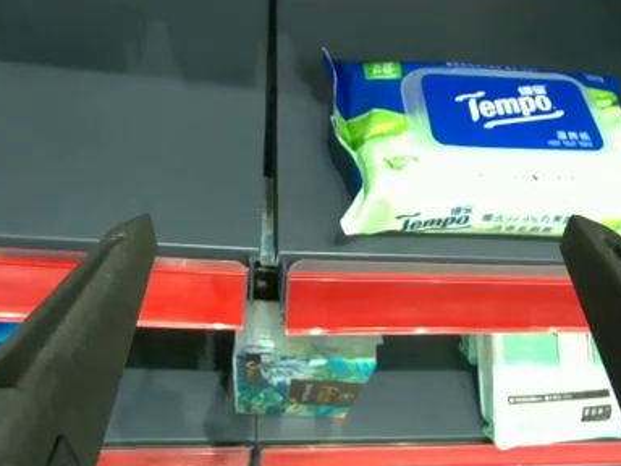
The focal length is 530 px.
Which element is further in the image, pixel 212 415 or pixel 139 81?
pixel 212 415

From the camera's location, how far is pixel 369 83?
0.308 meters

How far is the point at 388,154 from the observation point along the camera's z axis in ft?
0.887

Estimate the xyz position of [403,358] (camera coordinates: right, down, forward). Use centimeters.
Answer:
(12.4, 16.6, 69.3)

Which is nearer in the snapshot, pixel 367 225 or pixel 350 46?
pixel 367 225

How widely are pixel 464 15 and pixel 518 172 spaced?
0.720 ft

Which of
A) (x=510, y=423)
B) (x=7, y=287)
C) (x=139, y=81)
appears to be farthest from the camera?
(x=510, y=423)

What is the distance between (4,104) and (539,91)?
31.6 cm

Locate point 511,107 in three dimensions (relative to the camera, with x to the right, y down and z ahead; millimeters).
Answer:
(111, -69, 292)

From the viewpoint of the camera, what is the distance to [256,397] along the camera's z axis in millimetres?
578

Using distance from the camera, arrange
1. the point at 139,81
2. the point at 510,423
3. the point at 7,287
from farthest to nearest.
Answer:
the point at 510,423 > the point at 139,81 > the point at 7,287

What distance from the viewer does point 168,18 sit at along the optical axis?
0.387 meters

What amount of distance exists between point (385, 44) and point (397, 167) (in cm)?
17.5

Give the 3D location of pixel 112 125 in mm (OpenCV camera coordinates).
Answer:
(-120, -65, 321)

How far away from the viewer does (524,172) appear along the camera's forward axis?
0.898 ft

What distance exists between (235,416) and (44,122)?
1.425 ft

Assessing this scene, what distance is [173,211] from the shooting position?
28.8 centimetres

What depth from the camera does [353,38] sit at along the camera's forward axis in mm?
403

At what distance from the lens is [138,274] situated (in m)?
0.110

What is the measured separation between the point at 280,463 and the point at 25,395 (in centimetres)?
60.7

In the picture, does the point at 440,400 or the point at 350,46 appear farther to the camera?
the point at 440,400

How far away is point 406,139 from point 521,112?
7.1 centimetres

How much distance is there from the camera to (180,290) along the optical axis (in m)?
0.276
